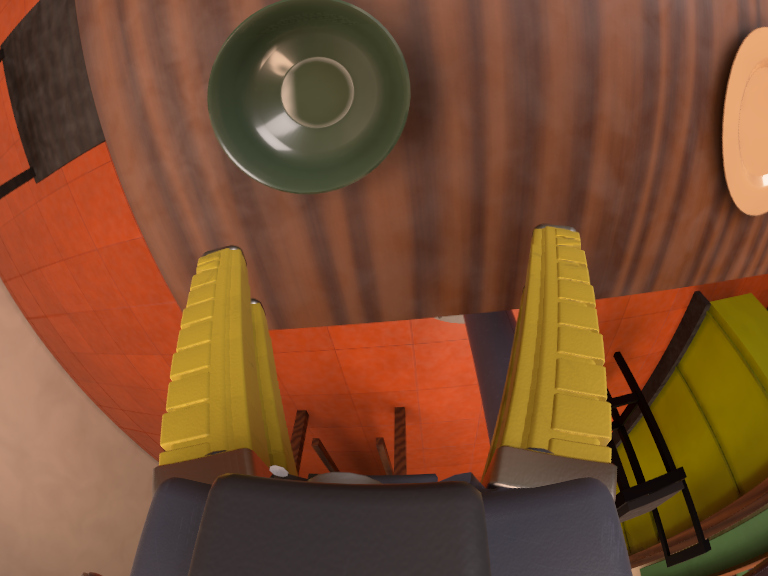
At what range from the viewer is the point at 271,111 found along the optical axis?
0.788 ft

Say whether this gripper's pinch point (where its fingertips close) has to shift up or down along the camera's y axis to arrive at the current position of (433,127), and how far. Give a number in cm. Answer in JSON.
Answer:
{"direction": "up", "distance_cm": 12.9}

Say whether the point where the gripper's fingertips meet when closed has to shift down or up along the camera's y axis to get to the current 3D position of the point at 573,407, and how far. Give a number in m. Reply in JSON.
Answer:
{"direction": "down", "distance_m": 0.031}

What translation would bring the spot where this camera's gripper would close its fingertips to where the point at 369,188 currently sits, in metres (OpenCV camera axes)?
(-0.015, -0.084, 0.148)

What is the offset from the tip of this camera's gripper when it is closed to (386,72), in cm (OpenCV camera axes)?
(0.0, -15.2, 6.6)

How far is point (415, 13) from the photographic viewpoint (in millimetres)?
200

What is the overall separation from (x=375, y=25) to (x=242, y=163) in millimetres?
138

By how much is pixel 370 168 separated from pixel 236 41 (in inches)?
5.44

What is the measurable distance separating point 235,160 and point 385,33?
14.0 cm

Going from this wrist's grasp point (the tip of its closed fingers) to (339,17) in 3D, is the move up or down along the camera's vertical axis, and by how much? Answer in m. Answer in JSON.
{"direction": "up", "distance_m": 0.181}

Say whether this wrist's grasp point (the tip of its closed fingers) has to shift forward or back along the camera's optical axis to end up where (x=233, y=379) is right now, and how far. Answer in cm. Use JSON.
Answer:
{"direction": "back", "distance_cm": 7.0}

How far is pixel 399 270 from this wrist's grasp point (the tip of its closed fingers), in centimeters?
20.2

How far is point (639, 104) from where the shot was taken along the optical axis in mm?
223

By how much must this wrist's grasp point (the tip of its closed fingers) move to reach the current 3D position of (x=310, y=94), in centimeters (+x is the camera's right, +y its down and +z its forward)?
(-6.1, -15.0, 9.0)

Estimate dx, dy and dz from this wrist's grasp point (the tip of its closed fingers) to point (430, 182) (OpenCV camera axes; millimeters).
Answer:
(40, -88, 143)

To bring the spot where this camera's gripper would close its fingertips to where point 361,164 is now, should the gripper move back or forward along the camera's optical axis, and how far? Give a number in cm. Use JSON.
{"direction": "forward", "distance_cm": 9.0}

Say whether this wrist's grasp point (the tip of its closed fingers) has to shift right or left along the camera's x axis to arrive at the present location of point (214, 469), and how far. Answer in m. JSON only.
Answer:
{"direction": "left", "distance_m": 0.035}

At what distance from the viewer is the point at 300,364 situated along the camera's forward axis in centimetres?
160.6

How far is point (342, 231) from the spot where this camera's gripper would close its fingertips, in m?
0.19

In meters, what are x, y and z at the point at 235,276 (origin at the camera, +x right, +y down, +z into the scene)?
(-0.055, -0.004, 0.117)
